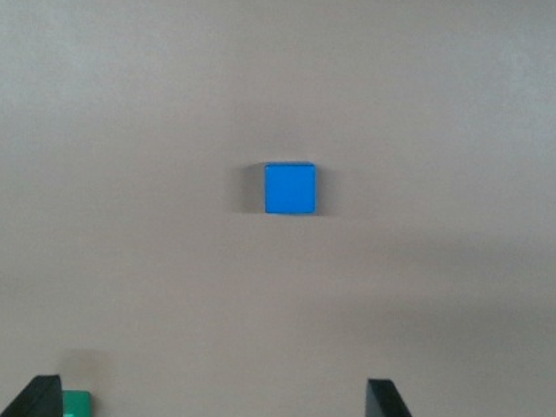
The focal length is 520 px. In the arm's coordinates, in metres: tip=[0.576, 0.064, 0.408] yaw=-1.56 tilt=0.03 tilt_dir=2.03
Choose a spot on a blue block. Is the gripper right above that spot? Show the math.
Blue block: at (291, 181)
Going straight down, the gripper lands at: (250, 209)
Gap right in the image ~ 0.042 m
Gap up in the image ~ 0.035 m
Image right, in the arm's axes = (cos(yaw), sin(yaw)) = (cos(-1.56), sin(-1.56)) = (0.011, -1.000)
Image up, in the arm's axes = (-sin(yaw), cos(yaw)) = (1.000, 0.011)
Move = gap right * image right + gap up * image up = 0.042 * (0.011, -1.000) + 0.035 * (1.000, 0.011) = (0.035, -0.042) m
Target = tip + move = (0.576, 0.064) + (0.035, -0.042) = (0.611, 0.022) m
Distance to move = sqrt(0.035**2 + (-0.042)**2) = 0.055 m
Lined up (within 0.02 m)? 0.055 >= 0.02, so no
